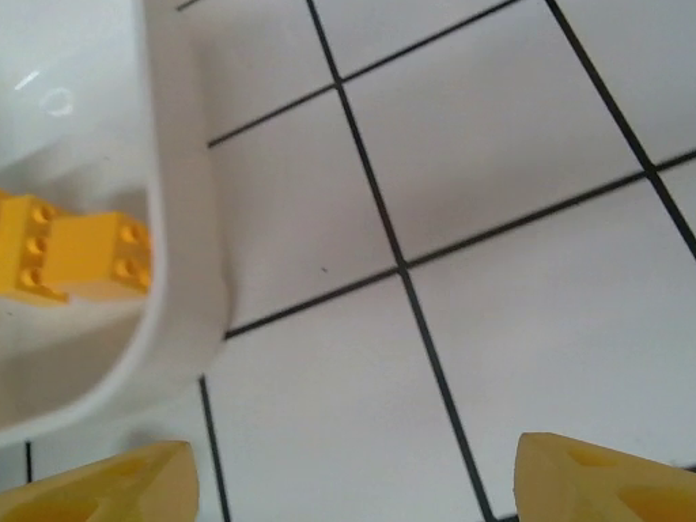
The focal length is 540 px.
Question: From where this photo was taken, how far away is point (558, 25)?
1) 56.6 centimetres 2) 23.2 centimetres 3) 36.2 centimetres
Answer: 2)

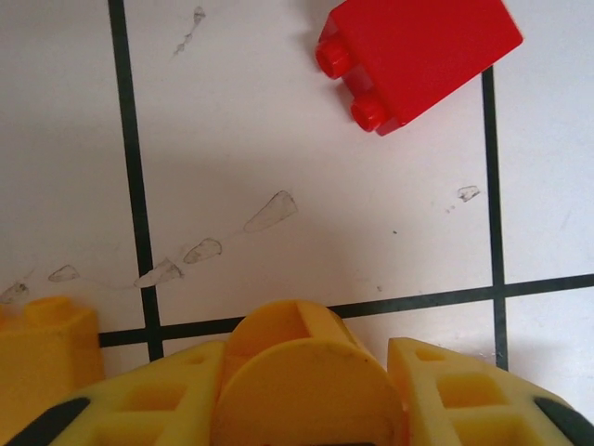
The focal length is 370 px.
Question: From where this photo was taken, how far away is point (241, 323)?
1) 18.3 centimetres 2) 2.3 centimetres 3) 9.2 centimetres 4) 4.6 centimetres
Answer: 3)

